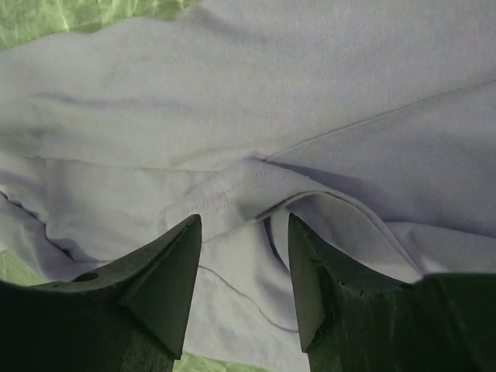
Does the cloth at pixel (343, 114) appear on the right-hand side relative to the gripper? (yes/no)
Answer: Yes.
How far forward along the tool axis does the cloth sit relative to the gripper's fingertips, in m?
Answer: About 0.033 m.
